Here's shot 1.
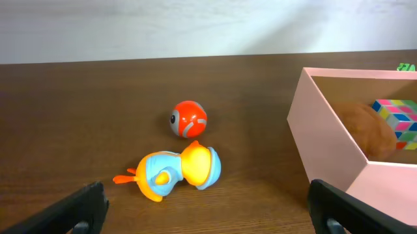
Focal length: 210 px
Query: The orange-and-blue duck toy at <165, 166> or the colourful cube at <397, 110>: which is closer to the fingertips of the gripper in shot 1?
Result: orange-and-blue duck toy
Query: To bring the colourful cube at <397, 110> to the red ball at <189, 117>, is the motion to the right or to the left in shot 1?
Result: left
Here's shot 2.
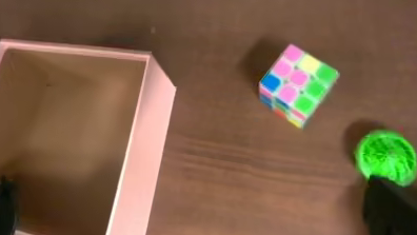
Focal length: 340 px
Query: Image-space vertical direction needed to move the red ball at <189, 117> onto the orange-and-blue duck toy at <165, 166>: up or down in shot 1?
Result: down
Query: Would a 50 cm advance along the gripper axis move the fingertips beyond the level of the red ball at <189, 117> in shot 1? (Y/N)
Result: Y
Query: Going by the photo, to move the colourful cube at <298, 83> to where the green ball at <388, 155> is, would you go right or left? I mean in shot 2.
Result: right
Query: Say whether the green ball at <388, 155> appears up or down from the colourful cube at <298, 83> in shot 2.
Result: down
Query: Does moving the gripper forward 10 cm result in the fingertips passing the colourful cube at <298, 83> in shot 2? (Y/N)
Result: N
